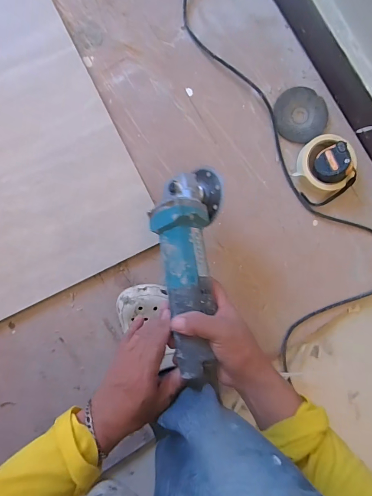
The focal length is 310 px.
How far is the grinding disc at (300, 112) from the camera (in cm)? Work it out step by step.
Edges: (300, 86), (300, 144)
True span ≈ 10.7 cm
Span in pixels = 144 - 86 = 58 px
Distance = focal length · true span / span in pixels = 310 · 10.7 / 58 = 57.2 cm
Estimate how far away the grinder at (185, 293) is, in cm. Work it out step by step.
Edges: (196, 169), (193, 387)
True span ≈ 28.2 cm
Span in pixels = √((196 - 193)² + (387 - 169)²) = 218 px
Distance = focal length · true span / span in pixels = 310 · 28.2 / 218 = 40.1 cm
